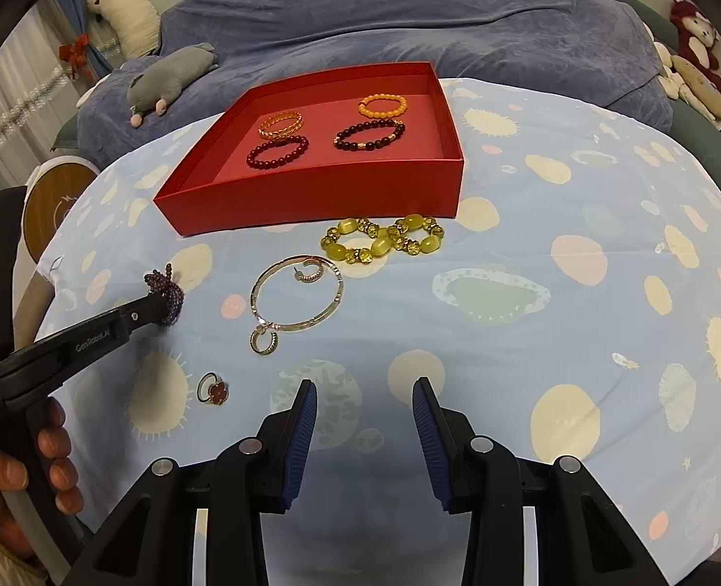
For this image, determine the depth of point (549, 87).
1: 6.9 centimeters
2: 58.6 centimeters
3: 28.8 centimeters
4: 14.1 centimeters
2: 58.6 centimeters
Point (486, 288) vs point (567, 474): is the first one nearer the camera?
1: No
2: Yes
1: No
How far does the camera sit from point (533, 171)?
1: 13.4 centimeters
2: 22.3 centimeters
2: 22.3 centimeters
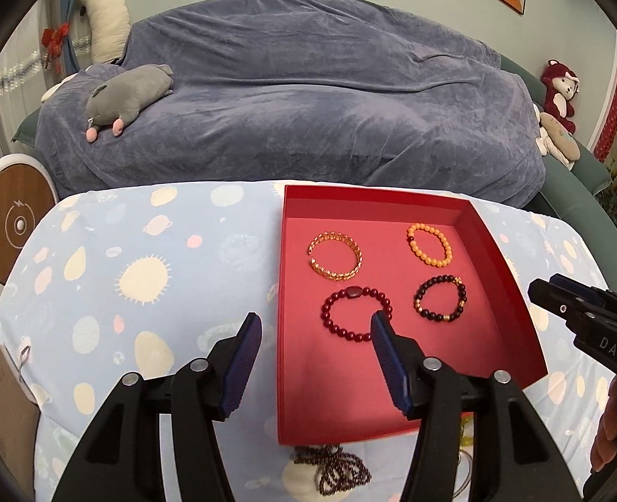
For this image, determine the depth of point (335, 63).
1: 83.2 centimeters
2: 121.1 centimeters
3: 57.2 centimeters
1: 83.2 centimeters
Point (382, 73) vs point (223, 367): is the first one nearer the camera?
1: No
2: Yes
1: No
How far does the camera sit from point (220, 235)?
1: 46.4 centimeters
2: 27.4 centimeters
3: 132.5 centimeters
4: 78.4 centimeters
2: 27.4 centimeters
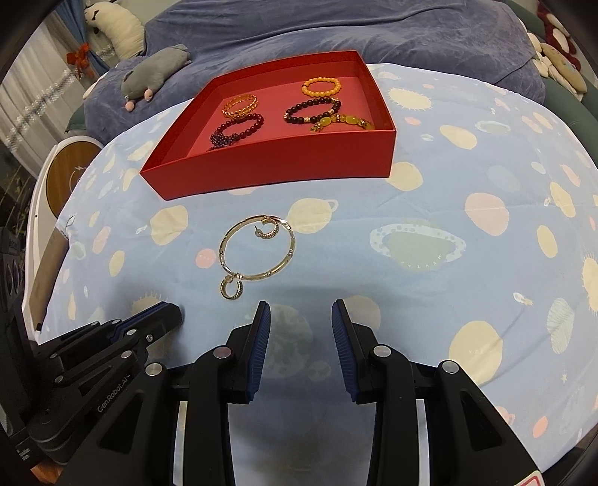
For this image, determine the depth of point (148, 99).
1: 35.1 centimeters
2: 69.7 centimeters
2: 69.7 centimeters
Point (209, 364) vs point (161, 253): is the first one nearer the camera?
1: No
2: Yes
2: Yes
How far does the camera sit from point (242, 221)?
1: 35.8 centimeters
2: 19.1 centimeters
2: 19.1 centimeters
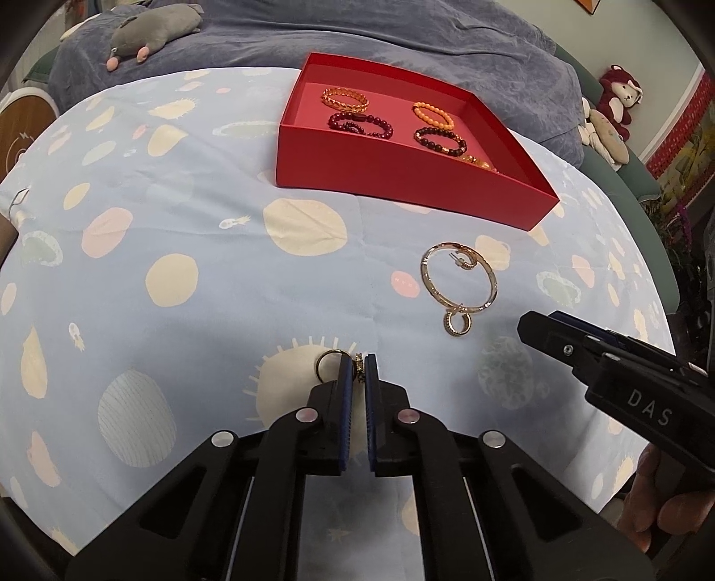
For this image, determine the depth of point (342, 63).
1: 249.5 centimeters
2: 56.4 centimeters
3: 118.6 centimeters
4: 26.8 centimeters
4: 26.8 centimeters
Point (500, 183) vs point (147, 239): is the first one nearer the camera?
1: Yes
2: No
2: No
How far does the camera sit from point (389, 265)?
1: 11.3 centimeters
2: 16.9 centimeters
2: 16.9 centimeters
